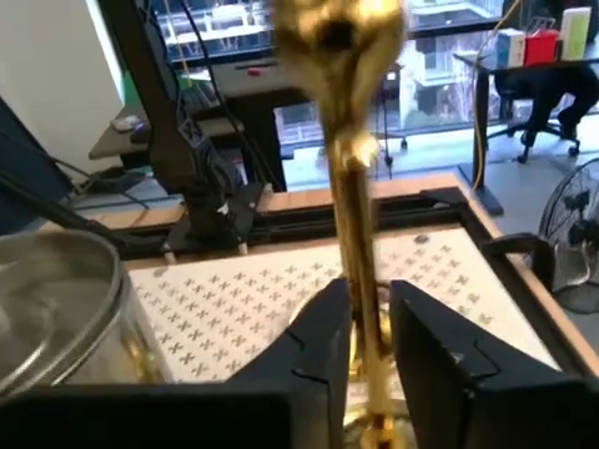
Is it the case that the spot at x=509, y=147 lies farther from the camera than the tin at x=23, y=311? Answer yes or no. Yes.
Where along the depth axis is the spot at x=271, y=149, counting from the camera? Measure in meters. 1.046 meters.
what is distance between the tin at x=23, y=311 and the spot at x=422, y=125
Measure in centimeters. 368.7 centimeters.
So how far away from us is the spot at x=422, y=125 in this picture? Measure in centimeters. 348.0 centimeters.
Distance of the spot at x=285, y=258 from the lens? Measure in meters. 0.264 meters.
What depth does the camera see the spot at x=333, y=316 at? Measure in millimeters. 80 millimeters.
